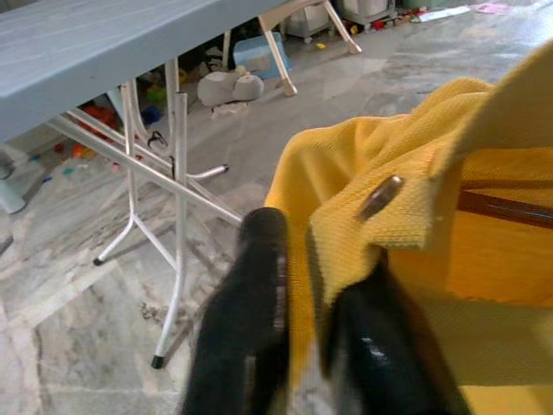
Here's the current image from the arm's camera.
Say whether the spot at (133, 366) is located less than 400 mm from the camera that shot this. (yes/no)
Answer: No
Estimate depth: the spot at (174, 109).
Answer: Depth: 751 mm.
Are the camera and the spot at (160, 239) separated by more than 1700 mm? (yes/no)
Answer: No
Judge whether the spot at (123, 241) lies more than 2800 mm away from the camera. (yes/no)
Answer: No
Judging from the image, how far is the spot at (160, 239) from the spot at (133, 366)?
Answer: roughly 438 mm
How far away from the viewer does the spot at (509, 164) sit?
Answer: Maybe 110 mm.
Estimate, in the real 3D scene, the distance from the spot at (509, 164) to the spot at (145, 302).
Answer: Roughly 1072 mm in a straight line.
distance from camera to the spot at (202, 290)?
Answer: That's 1024 mm.
